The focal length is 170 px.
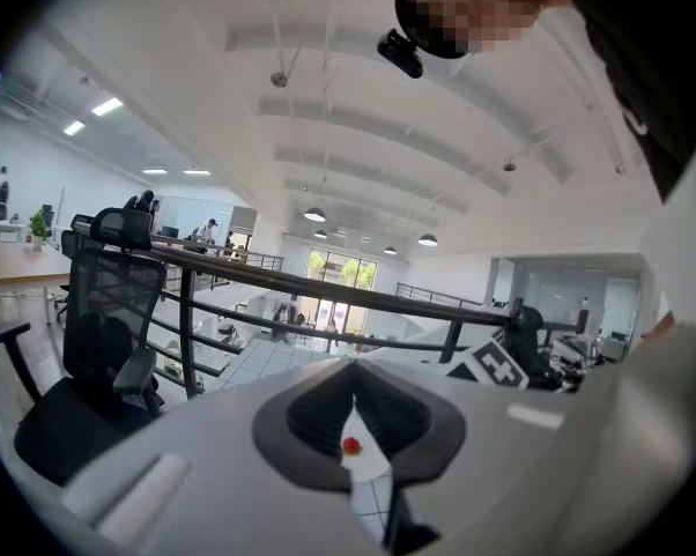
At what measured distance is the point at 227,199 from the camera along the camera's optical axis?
4.235 meters

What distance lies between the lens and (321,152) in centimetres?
354.3

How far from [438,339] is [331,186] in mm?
4931

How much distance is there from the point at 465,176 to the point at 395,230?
349.2 centimetres

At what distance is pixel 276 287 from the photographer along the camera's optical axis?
0.696m

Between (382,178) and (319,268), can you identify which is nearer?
(382,178)

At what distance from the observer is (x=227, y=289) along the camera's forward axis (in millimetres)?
3674

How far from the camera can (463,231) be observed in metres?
4.551

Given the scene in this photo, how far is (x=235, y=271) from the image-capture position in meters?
0.659

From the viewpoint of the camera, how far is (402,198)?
4.731 m

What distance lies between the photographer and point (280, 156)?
367.7 cm

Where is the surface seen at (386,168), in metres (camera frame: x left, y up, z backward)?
(-0.946, 2.679, -3.743)

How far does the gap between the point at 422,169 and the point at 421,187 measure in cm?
79.9

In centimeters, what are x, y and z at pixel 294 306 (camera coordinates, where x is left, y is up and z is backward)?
(220.3, -119.6, -692.2)

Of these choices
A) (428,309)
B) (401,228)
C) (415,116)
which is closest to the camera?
(428,309)

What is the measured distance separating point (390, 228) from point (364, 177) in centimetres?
277.4

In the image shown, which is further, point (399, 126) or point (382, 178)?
point (382, 178)

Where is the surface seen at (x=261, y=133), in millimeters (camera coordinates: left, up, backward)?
(1843, 3068, -2805)

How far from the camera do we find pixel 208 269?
2.111ft

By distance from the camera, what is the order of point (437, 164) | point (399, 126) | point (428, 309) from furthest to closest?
point (437, 164)
point (399, 126)
point (428, 309)

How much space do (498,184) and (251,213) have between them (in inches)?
258.60

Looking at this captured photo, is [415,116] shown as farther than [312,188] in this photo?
No

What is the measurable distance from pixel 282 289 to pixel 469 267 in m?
5.073
